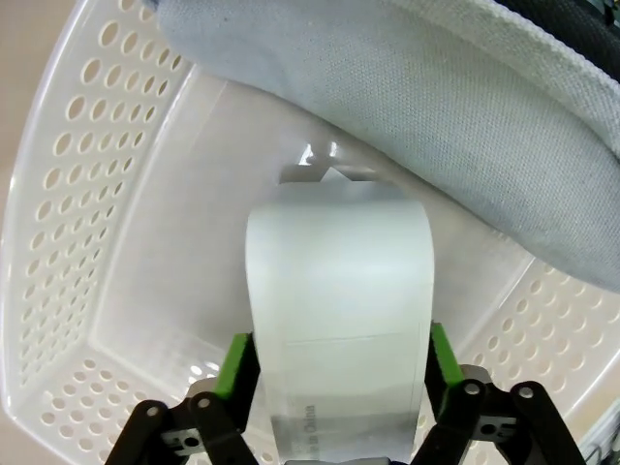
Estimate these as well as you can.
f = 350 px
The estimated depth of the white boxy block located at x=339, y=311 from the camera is 3.4 inches.
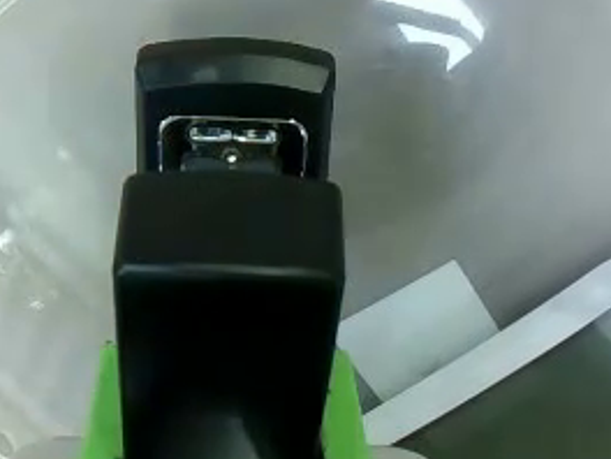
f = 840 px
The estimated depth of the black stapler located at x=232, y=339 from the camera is 3.8 inches.
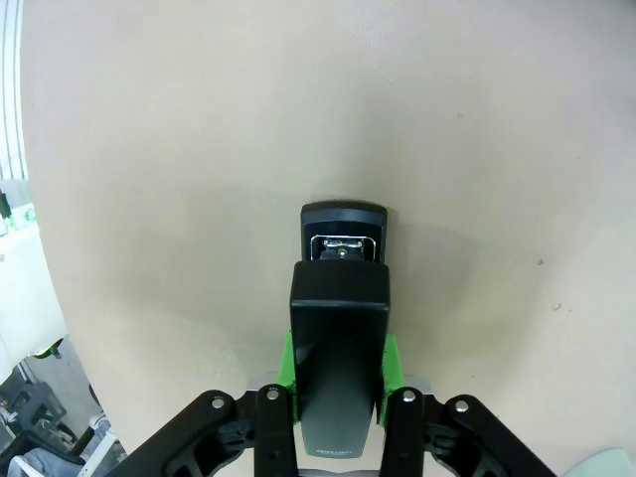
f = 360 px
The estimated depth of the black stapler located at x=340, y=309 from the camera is 3.7 inches.
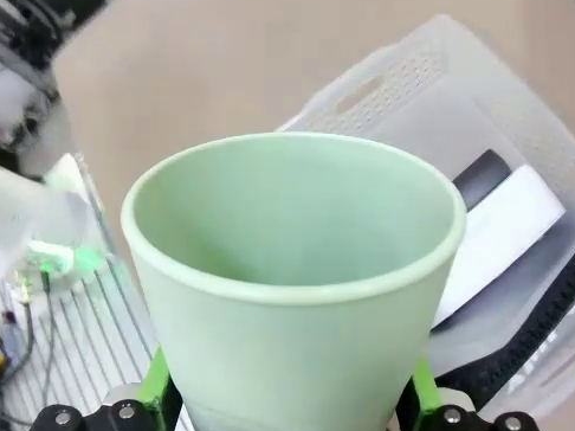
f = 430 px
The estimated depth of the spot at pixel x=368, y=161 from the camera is 4.7 inches.
